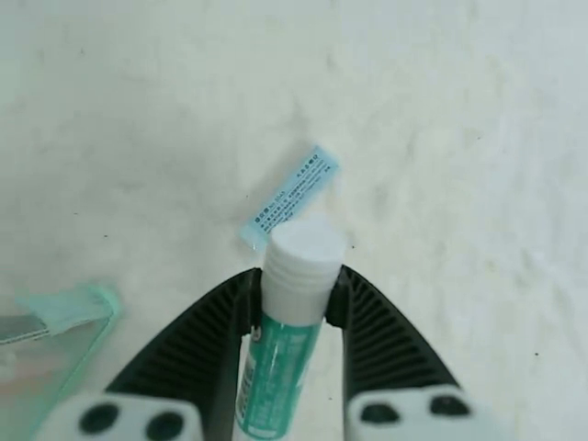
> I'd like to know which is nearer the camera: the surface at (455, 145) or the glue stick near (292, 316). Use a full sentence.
In this photo, of the surface at (455, 145) and the glue stick near (292, 316), the one closer to the camera is the glue stick near (292, 316).
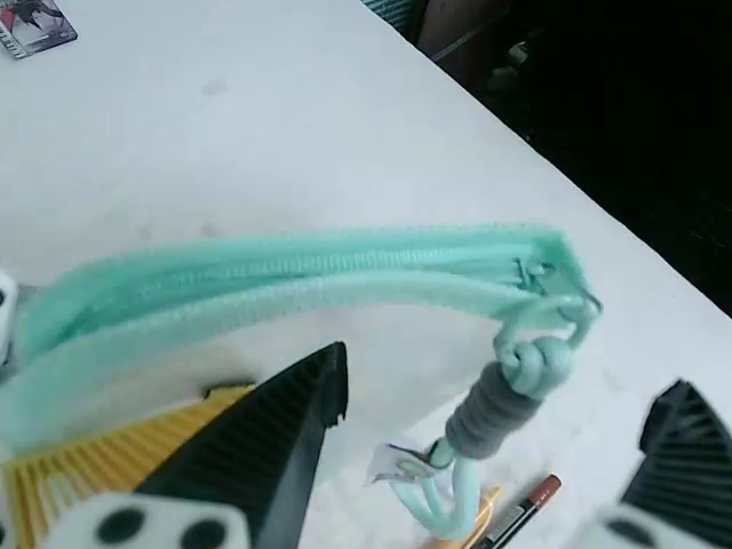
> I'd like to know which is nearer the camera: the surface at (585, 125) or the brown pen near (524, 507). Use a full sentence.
In this photo, of the surface at (585, 125) and the brown pen near (524, 507), the one closer to the camera is the brown pen near (524, 507).
